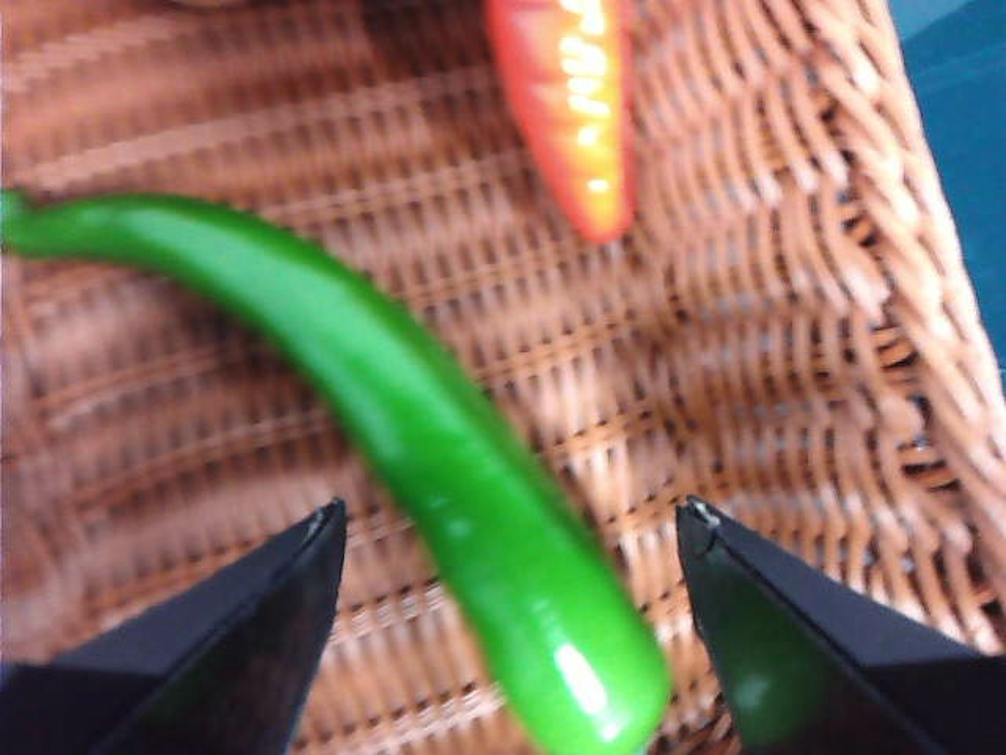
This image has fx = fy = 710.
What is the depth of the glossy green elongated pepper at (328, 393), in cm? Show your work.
True span ≈ 14.1 cm
Edge pixels: (118, 197), (664, 706)
Span in the image = √((664 − 118)² + (706 − 197)²) = 746 px
Distance = focal length × true span / span in the image = 710 × 14.1 / 746 = 13.4 cm
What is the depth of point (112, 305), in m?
0.152
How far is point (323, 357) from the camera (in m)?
0.130
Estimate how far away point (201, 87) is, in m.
0.157
